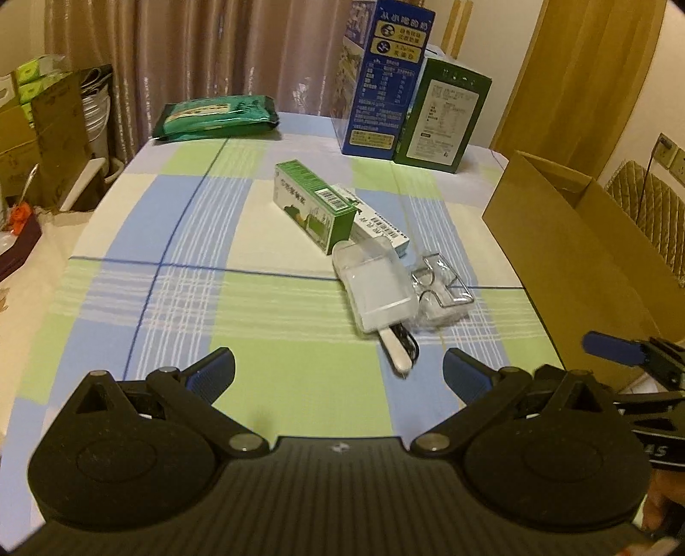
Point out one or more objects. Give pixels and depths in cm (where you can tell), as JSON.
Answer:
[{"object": "clear plastic case", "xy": [375, 291]}, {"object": "green wrapped pack", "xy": [214, 116], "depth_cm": 46.4}, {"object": "blue box", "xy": [385, 81], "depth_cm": 42.8}, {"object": "dark green box", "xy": [441, 116], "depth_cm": 47.0}, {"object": "white carton", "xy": [377, 227], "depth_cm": 36.0}, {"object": "green carton", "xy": [315, 205], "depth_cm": 33.0}]

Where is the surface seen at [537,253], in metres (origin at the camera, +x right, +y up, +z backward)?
(0.251, 0.026, -0.351)

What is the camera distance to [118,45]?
86.8 centimetres

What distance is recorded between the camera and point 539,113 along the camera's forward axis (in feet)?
2.073

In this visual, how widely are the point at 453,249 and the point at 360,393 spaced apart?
24.1 centimetres

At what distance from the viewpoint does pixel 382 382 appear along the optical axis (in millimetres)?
261

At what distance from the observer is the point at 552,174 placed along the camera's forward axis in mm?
409

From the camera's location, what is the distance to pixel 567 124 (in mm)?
654

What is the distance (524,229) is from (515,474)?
40.5cm

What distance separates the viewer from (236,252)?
331 millimetres

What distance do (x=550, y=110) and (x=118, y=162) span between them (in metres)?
1.762

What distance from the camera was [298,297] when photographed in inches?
12.09

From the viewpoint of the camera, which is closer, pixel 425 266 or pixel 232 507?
pixel 232 507

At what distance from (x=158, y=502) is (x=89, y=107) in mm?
1453

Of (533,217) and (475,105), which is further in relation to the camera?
(475,105)

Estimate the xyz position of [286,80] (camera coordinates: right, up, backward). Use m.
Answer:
(-0.242, 0.868, -1.234)

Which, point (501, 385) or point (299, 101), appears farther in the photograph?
point (299, 101)

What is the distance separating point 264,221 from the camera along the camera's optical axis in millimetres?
371
